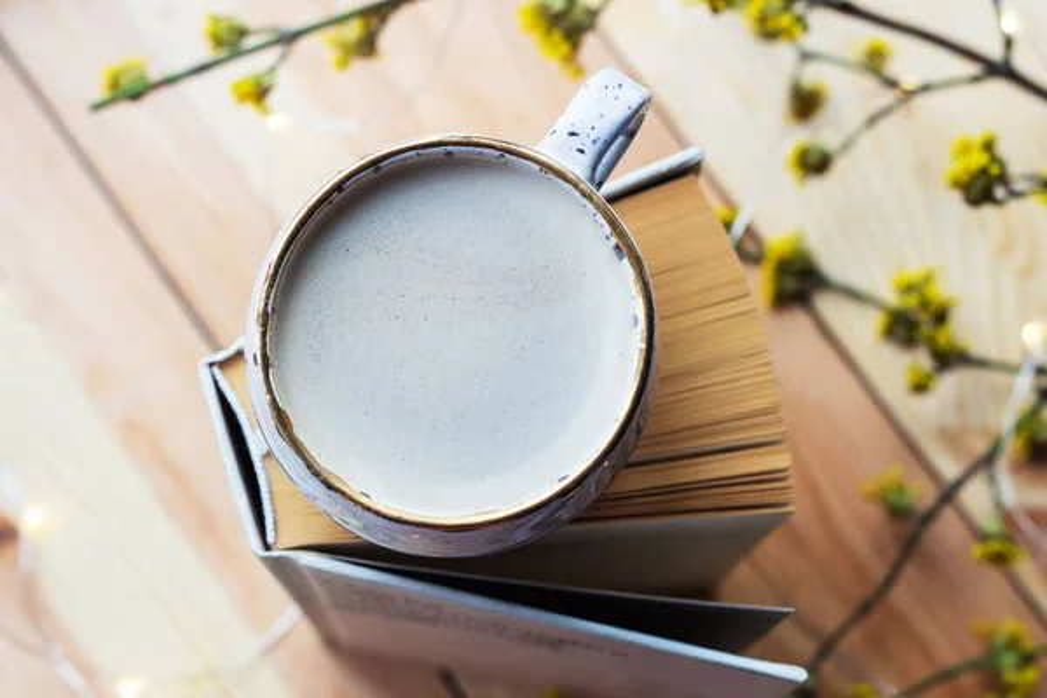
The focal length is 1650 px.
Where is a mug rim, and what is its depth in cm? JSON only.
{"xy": [269, 313], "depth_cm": 37.7}
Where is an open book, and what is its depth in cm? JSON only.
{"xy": [599, 554], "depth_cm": 44.8}
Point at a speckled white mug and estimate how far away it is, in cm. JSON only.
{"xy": [384, 335], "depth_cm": 38.2}
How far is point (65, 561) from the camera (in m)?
0.521
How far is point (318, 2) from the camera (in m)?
0.535
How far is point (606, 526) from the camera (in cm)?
41.6
